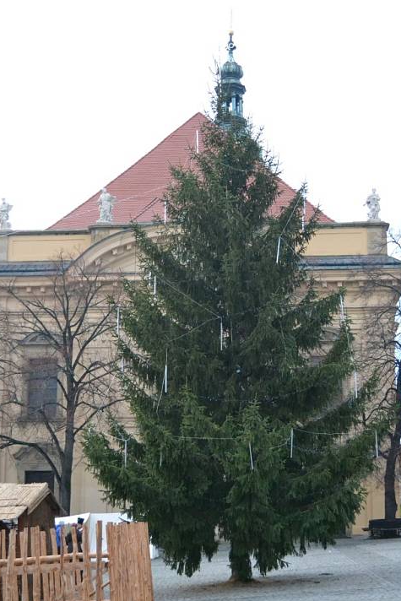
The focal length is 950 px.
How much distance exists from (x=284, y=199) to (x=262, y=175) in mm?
17956

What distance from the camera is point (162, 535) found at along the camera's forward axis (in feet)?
52.0

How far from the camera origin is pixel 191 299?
1713 centimetres

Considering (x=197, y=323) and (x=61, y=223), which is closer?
(x=197, y=323)

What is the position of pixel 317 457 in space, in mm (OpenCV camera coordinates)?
(2047, 2746, 16464)

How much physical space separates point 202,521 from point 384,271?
20.0 m

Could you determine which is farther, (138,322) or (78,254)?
(78,254)

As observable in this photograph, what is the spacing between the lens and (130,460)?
16449 mm

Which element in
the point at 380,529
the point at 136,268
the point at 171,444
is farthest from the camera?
the point at 136,268

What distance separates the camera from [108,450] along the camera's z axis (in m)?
16.2

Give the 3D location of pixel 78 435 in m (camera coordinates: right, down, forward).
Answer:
(-4.52, 4.98, 34.91)

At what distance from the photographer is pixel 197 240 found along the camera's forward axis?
17845 millimetres

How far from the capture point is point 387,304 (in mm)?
34561

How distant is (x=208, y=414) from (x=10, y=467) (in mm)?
20690

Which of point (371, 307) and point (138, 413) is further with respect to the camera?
point (371, 307)

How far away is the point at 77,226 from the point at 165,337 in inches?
929

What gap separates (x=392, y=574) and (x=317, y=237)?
21.4 meters

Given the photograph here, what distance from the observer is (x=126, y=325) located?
17.1 meters

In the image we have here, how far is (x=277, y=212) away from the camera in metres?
21.1

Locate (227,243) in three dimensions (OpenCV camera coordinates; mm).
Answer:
(505, -1064, 17687)

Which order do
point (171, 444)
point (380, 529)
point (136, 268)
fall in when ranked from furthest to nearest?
point (136, 268) → point (380, 529) → point (171, 444)

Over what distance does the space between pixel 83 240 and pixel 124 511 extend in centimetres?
2233

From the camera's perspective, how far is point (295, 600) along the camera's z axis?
13.4 meters
